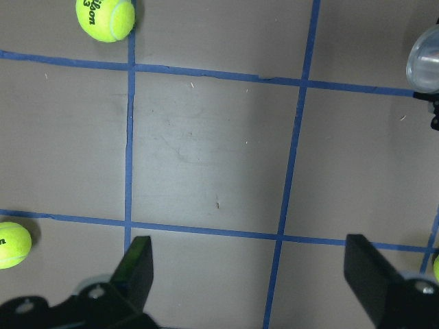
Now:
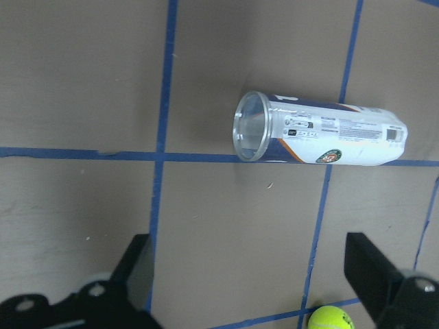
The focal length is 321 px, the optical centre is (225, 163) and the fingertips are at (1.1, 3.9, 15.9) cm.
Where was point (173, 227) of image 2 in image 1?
[310, 143]
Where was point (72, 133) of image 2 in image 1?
[242, 61]
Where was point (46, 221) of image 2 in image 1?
[221, 125]
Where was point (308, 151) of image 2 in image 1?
out of view
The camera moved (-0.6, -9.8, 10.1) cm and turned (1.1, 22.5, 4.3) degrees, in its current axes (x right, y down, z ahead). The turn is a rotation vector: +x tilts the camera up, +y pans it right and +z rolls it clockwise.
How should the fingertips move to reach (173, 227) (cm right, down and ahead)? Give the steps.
Same point in image 1: (310, 143)
Lens distortion: small
Without the rotation = (310, 143) rotated by (-1.1, -22.5, -4.3) degrees = (180, 148)
Parallax in y = 148 - 227 = -79 px
Pixels from centre = 148 - 163 = -15 px
Depth = (focal length * move down - pixels from centre * move ahead) / parallax = (321 * (-9.8) - (-15) * 10.1) / (-79) = (-3145.8 - (-151.5)) / (-79) = -2994.3 / (-79) = 37.9 cm
Right of the camera = (x - centre x) * depth / focal length = (173 - 225) * 37.9 / 321 = -6.1 cm
Down from the camera = (y - centre y) * depth / focal length = (227 - 163) * 37.9 / 321 = 7.6 cm
From the fingertips = (right, down, depth) - fingertips = (-6.1, 7.6, 37.9) - (1.1, 3.9, 15.9) = (-7.2, 3.7, 22.0) cm
Would closing now pinch that exact spot? no
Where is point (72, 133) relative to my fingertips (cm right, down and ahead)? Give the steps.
Same point in image 1: (242, 61)
Lens distortion: small
Without the rotation = (242, 61) rotated by (-1.1, -22.5, -4.3) degrees = (104, 65)
Parallax in y = 65 - 133 = -68 px
Pixels from centre = 65 - 163 = -98 px
Depth = (focal length * move down - pixels from centre * move ahead) / parallax = (321 * (-9.8) - (-98) * 10.1) / (-68) = (-3145.8 - (-989.8)) / (-68) = -2156 / (-68) = 31.7 cm
Right of the camera = (x - centre x) * depth / focal length = (72 - 225) * 31.7 / 321 = -15.1 cm
Down from the camera = (y - centre y) * depth / focal length = (133 - 163) * 31.7 / 321 = -3.0 cm
From the fingertips = (right, down, depth) - fingertips = (-15.1, -3.0, 31.7) - (1.1, 3.9, 15.9) = (-16.2, -6.9, 15.8) cm
Would closing now pinch that exact spot? no
